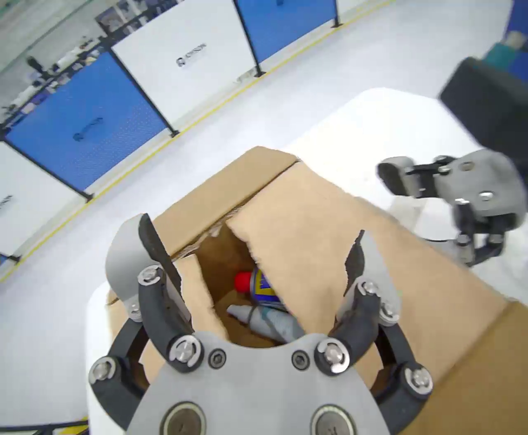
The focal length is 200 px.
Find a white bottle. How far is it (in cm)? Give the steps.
Location: (277, 325)
Opposite edges: (261, 334), (270, 308)
Apparent size = sqrt((270 - 261)^2 + (334 - 308)^2) = 28 px
Real size: about 3.7 cm
Distance from the camera = focal length * real size / apparent size = 200 * 3.7 / 28 = 26.4 cm
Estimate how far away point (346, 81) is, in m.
1.82
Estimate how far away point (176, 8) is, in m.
1.85
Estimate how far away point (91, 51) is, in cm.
178.8
